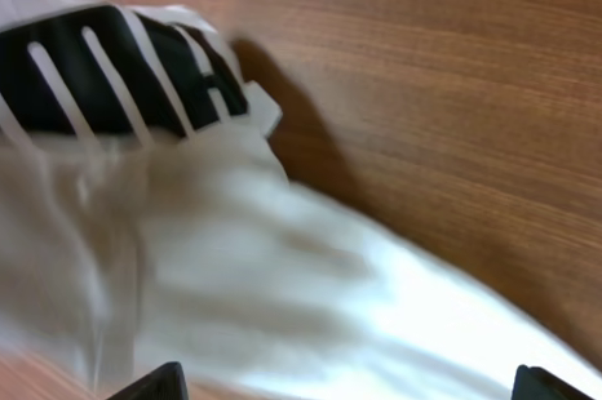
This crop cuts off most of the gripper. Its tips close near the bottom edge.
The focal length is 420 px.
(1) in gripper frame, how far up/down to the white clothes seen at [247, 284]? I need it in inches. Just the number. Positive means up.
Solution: -3.5
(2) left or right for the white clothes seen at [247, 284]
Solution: left
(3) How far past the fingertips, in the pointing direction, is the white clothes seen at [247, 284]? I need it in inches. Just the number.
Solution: 7.2
